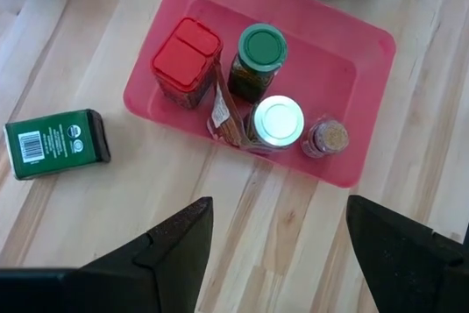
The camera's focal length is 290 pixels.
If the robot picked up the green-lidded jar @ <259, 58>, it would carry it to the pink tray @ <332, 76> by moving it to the right in the frame.
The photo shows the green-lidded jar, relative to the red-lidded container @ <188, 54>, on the right.
